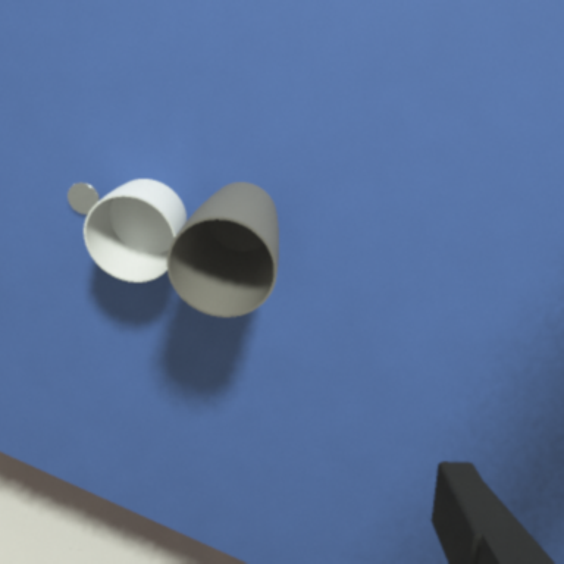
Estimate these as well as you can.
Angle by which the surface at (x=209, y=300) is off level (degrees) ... 88
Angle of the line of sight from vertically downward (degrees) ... 27
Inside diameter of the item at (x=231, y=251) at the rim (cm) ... 5.5
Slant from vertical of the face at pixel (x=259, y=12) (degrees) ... 90
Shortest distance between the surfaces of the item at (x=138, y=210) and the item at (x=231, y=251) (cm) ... 0.8
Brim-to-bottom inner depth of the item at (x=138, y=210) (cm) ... 3.5
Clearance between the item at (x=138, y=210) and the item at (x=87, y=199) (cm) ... 0.7
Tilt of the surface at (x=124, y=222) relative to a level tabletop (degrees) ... 0
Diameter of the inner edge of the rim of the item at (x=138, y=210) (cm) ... 5.4
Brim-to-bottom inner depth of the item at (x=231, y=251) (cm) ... 7.2
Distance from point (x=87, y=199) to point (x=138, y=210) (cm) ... 3.5
